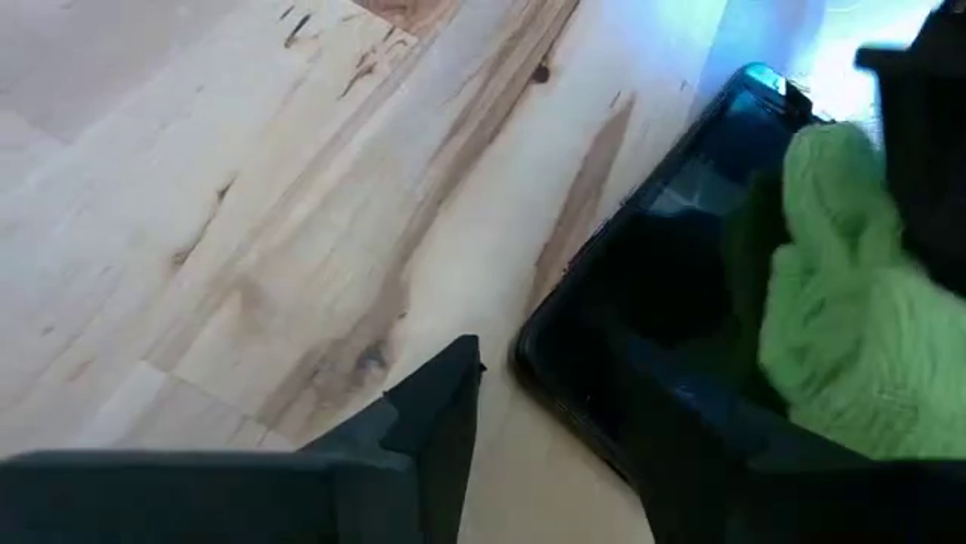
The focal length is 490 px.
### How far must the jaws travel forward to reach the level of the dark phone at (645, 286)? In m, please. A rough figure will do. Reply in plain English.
Along the gripper's pointing direction, the dark phone at (645, 286) lies ahead of the fingertips by 0.03 m.

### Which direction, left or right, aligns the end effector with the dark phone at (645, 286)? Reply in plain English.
With the gripper as reference, the dark phone at (645, 286) sits to the right.

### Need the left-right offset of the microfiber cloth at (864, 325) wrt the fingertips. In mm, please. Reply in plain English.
The horizontal offset in the image from the tool tip to the microfiber cloth at (864, 325) is 78 mm right.

